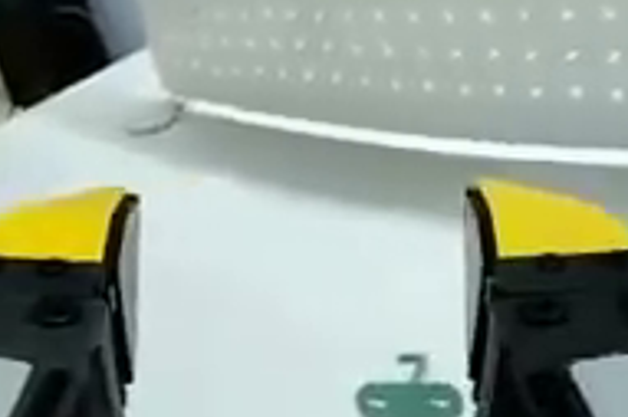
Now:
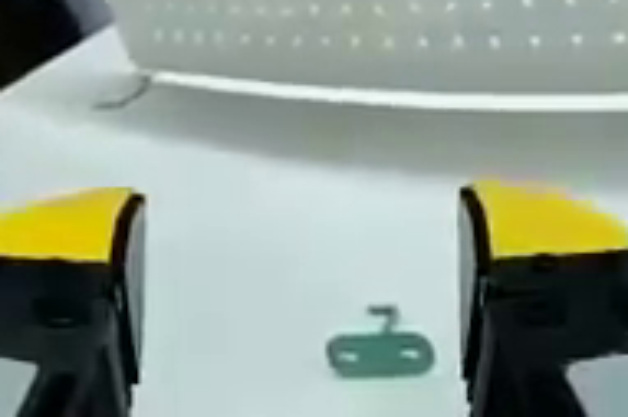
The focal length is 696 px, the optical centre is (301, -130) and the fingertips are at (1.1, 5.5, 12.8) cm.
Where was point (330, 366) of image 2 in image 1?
[358, 412]
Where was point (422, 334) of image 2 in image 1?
[451, 384]
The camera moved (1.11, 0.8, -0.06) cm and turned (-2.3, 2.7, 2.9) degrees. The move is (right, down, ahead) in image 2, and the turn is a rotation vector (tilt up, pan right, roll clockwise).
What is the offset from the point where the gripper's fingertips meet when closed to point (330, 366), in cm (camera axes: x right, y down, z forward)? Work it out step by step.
Same point in image 1: (358, 412)
Lens distortion: too large to triangulate
Depth ~ 23.5 cm
Right of the camera ~ 1.2 cm
Down from the camera ~ 20.6 cm
Offset = (right, down, depth) - fingertips = (1.2, 20.6, 23.5) - (1.1, 5.5, 12.8) = (0.1, 15.1, 10.7) cm
If I closed now, would that point be between the fingertips? no
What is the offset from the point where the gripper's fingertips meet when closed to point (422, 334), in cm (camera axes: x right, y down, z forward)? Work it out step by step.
Same point in image 1: (451, 384)
Lens distortion: too large to triangulate
Depth ~ 24.9 cm
Right of the camera ~ 5.2 cm
Down from the camera ~ 20.1 cm
Offset = (right, down, depth) - fingertips = (5.2, 20.1, 24.9) - (1.1, 5.5, 12.8) = (4.1, 14.6, 12.1) cm
If I closed now, would that point be between the fingertips? no
